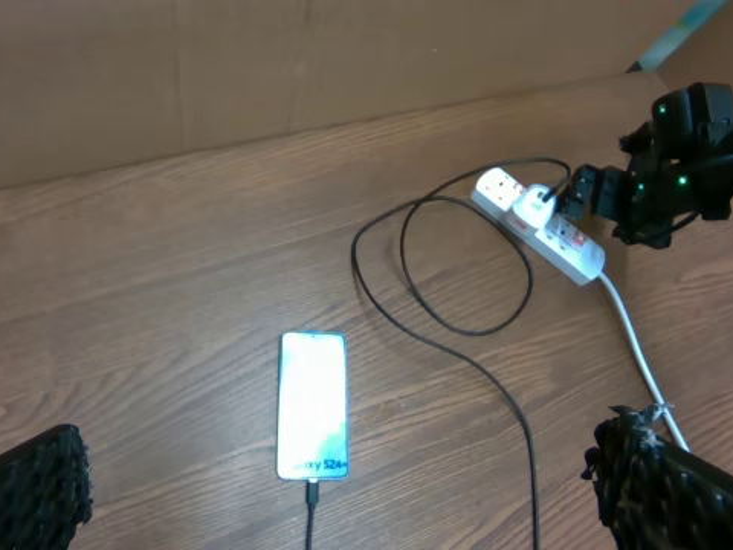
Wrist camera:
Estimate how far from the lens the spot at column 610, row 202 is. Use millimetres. 638 mm
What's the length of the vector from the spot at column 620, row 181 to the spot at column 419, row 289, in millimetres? 281 mm
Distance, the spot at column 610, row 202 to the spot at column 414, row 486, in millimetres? 416 mm
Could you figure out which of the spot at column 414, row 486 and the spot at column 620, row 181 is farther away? the spot at column 620, row 181
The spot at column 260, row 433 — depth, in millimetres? 522 mm
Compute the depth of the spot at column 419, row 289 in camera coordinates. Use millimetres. 648 mm
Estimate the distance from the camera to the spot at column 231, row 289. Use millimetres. 580 mm
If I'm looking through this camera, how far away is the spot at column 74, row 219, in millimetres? 563 mm
